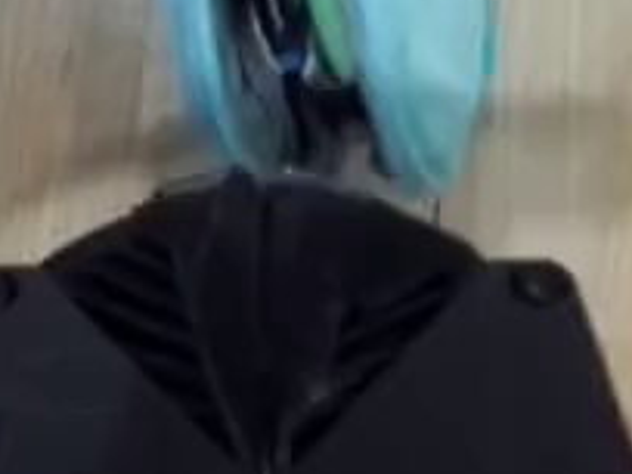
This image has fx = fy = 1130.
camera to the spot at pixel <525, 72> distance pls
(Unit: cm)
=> 33.2 cm or so.
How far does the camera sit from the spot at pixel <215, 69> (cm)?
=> It's roughly 24.3 cm from the lens.
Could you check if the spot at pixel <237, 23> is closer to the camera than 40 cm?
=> Yes.
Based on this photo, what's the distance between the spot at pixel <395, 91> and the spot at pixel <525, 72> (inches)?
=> Approximately 3.7 in.
